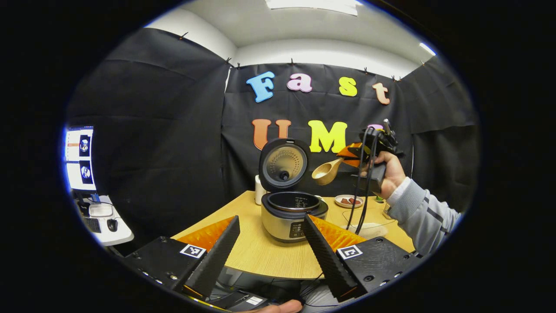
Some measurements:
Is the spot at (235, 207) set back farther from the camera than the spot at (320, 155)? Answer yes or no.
no
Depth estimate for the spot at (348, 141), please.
997 millimeters
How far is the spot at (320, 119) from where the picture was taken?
1017 millimeters
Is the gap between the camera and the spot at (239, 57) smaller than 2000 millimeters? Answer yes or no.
yes
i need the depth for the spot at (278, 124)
1050 millimeters
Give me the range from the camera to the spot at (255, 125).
1062 millimeters
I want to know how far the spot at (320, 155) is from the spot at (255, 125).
574 millimeters
